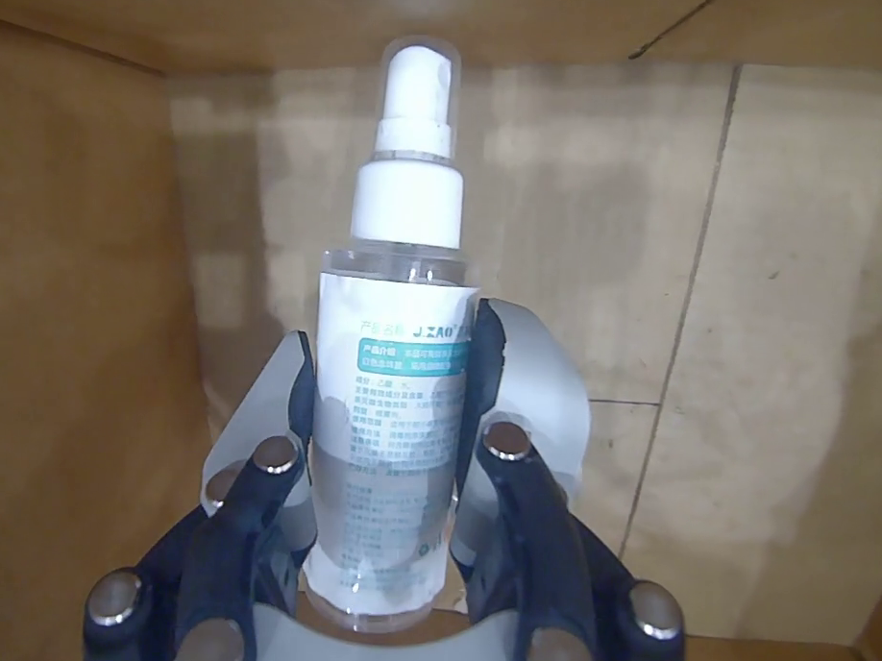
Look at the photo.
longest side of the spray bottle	14.6 cm
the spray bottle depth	9.8 cm
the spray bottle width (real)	3.5 cm
